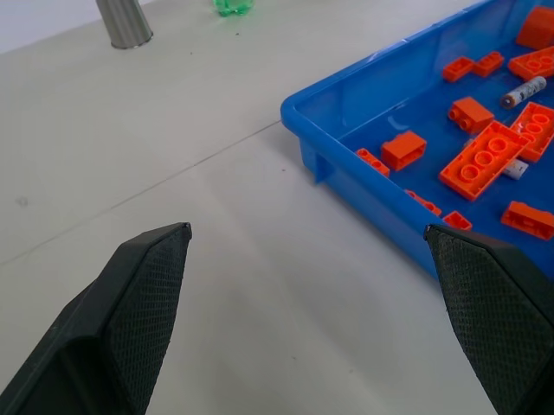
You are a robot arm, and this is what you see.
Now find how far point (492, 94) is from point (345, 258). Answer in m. 0.220 metres
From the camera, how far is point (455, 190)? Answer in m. 0.242 metres
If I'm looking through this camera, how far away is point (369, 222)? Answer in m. 0.235 metres
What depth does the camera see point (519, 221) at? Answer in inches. 8.5 inches
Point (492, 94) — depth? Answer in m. 0.302 metres
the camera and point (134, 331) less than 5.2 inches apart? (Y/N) Y
